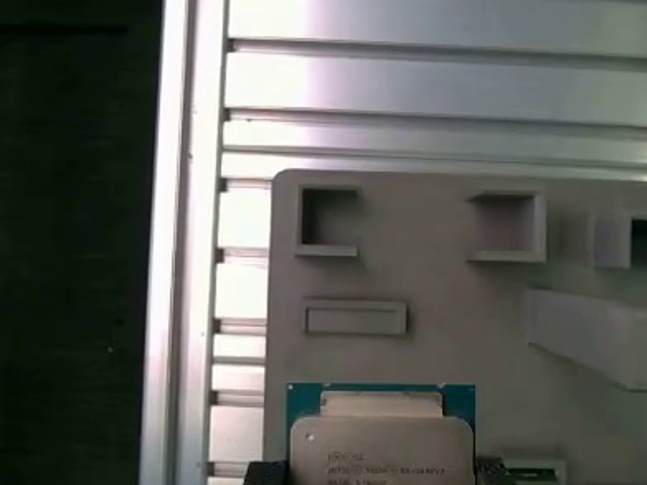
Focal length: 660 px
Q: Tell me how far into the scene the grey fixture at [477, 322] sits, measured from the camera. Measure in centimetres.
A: 36.2 cm.
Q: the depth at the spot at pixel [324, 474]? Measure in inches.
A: Around 6.0 in.
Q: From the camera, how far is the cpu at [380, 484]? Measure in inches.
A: Approximately 6.0 in.
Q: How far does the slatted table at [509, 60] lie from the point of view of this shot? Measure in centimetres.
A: Close to 37.2 cm.
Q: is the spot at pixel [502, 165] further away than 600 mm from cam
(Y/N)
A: N
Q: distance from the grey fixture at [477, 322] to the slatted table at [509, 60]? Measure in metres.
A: 0.151 m
